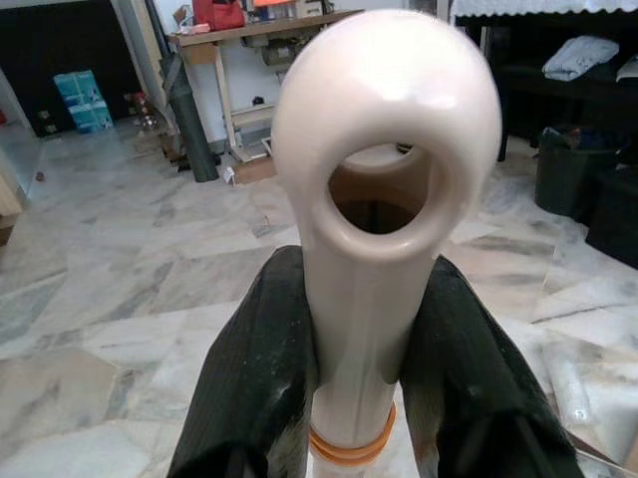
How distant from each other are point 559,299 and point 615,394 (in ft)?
0.989

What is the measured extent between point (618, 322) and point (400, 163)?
1.251 metres

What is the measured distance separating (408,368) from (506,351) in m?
0.020

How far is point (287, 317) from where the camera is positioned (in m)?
0.067

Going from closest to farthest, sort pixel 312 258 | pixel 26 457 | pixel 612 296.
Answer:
pixel 312 258
pixel 26 457
pixel 612 296

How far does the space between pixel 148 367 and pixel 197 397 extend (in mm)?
1147

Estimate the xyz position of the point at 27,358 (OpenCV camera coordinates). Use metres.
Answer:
(-0.836, 0.338, 1.147)

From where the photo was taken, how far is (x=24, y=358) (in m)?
1.148

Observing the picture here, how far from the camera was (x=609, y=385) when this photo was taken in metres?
0.901

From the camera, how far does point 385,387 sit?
0.084 m

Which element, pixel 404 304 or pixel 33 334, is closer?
pixel 404 304

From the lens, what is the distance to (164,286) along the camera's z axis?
1360 mm

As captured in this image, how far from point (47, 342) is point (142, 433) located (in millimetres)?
510

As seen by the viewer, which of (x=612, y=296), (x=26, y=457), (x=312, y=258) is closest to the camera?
(x=312, y=258)

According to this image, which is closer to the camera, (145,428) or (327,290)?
(327,290)

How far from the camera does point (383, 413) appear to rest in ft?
0.307

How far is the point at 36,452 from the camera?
90.5 centimetres

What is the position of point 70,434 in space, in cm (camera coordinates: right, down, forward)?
(-58.0, 45.0, 93.0)

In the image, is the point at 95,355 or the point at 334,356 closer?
the point at 334,356

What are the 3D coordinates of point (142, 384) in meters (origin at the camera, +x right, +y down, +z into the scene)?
(-0.459, 0.372, 1.029)

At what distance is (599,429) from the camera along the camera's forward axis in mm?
828

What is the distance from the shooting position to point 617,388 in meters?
0.893

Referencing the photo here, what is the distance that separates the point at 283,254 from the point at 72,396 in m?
1.192
